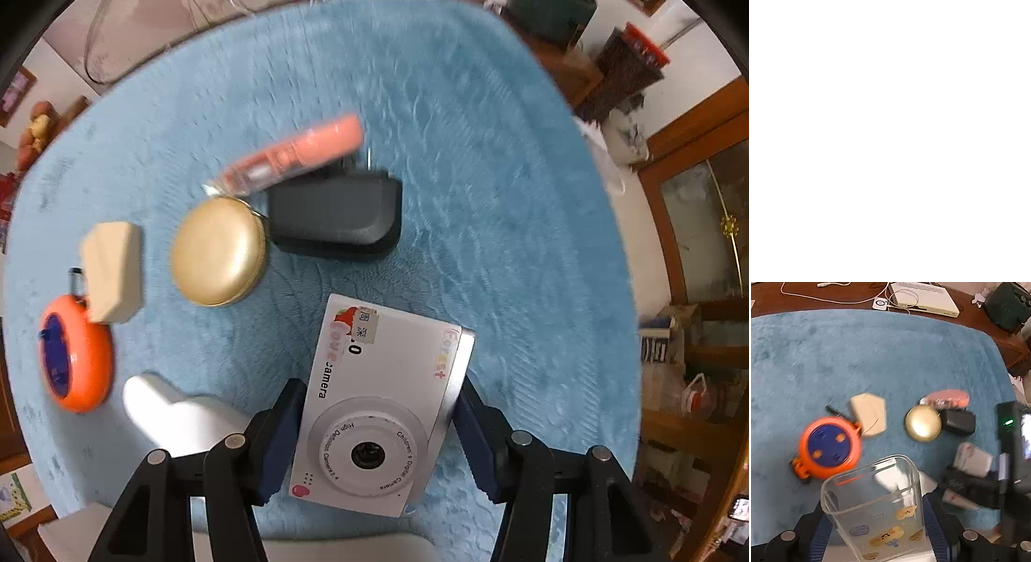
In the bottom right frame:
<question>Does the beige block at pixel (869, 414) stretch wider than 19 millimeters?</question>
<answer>Yep.</answer>
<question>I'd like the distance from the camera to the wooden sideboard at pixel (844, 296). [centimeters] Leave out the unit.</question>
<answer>69.1</answer>
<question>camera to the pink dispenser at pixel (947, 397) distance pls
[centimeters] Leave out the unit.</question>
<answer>28.2</answer>
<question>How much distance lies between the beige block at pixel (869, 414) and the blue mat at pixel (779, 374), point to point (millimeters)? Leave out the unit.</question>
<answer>157</answer>
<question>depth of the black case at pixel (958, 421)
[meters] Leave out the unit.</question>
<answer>0.281</answer>
